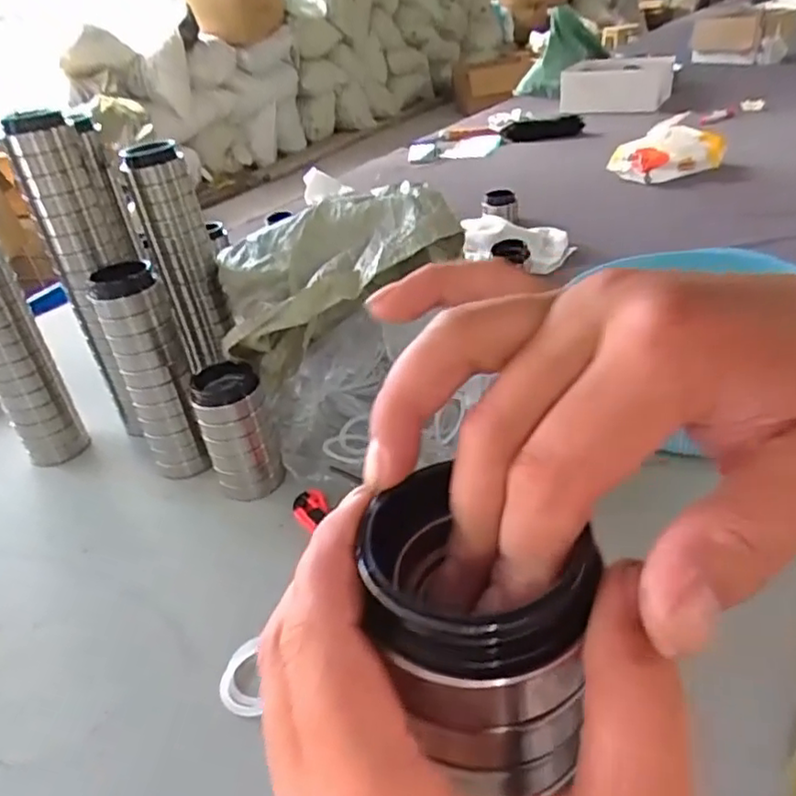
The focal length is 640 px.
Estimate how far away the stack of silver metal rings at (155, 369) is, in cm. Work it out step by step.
Opposite edges: (114, 264), (198, 475)
Physical span ≈ 23.5 cm
Span in the image = √((198 − 114)² + (475 − 264)²) = 227 px
Depth = focal length × physical span / span in the image = 640 × 23.5 / 227 = 66.3 cm
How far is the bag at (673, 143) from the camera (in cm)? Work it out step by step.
Opposite edges: (606, 167), (722, 135)
Physical span ≈ 25.3 cm
Span in the image = √((722 − 606)² + (167 − 135)²) = 120 px
Depth = focal length × physical span / span in the image = 640 × 25.3 / 120 = 134.9 cm
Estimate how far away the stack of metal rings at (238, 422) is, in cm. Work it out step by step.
Opposite edges: (216, 363), (259, 499)
Physical span ≈ 14.3 cm
Span in the image = √((259 − 216)² + (499 − 363)²) = 143 px
Depth = focal length × physical span / span in the image = 640 × 14.3 / 143 = 64.0 cm
